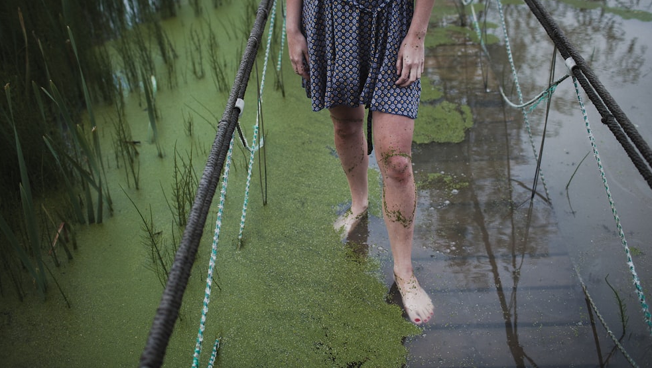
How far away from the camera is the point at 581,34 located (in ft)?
10.8

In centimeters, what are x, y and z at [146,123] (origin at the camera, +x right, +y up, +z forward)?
(-94, 31, 281)

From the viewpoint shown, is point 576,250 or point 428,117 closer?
point 576,250

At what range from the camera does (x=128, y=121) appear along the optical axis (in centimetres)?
280

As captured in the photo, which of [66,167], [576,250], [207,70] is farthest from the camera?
[207,70]

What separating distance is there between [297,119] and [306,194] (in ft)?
2.07

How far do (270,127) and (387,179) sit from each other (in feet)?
4.04

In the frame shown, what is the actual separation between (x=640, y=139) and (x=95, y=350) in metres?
1.60

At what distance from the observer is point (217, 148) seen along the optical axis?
3.99 ft

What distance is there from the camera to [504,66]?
3060 millimetres

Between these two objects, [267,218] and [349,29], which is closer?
[349,29]

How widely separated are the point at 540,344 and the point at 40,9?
274 cm

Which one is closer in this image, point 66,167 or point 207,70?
point 66,167

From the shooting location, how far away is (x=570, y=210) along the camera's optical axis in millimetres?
2056

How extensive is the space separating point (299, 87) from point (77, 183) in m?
1.32

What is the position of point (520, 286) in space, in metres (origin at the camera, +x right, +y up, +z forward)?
(0.64, -0.34, 1.77)

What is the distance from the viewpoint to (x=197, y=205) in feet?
3.50

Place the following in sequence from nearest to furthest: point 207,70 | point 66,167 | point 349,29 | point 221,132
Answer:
1. point 221,132
2. point 349,29
3. point 66,167
4. point 207,70

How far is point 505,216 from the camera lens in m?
2.09

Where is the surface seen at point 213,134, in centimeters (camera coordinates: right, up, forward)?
(-56, 25, 268)

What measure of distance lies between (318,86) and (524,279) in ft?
3.07

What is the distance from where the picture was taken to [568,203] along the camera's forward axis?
6.87 ft

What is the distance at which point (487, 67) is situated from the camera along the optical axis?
3095 millimetres
